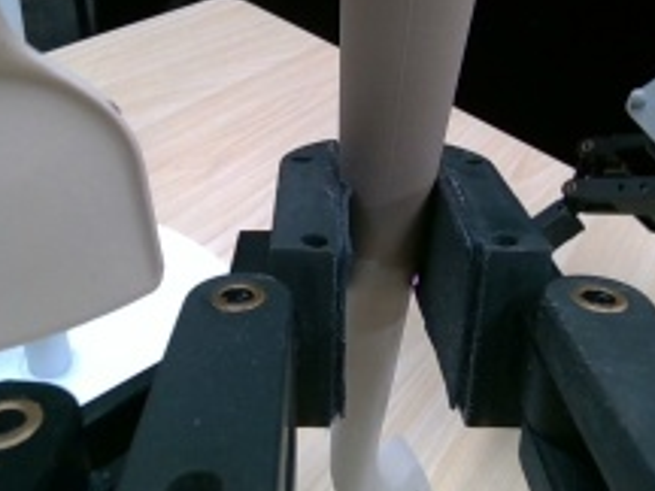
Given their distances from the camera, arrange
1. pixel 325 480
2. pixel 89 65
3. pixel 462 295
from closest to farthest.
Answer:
pixel 462 295 → pixel 325 480 → pixel 89 65

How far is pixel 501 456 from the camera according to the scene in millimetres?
332

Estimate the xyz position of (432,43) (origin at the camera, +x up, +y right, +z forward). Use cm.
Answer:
(2.5, 1.3, 7.9)

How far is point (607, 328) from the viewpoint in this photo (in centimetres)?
6.9

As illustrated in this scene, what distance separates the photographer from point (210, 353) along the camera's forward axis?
66 millimetres

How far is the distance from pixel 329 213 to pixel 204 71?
0.487 metres

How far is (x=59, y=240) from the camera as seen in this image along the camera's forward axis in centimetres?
20.3

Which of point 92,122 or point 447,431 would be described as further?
point 447,431

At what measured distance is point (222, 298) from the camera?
0.076 m

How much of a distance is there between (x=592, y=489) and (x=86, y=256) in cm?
17.4

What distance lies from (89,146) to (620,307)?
0.533 ft

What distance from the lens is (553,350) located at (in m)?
0.072

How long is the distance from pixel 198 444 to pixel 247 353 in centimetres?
1.2

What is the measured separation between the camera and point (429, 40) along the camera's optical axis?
0.257 feet

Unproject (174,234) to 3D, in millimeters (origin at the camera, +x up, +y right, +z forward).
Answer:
(7, -88, 382)

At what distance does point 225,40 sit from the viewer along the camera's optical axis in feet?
1.931

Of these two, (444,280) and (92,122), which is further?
(92,122)

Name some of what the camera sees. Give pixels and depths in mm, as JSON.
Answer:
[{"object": "handle", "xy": [407, 19], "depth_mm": 76}]
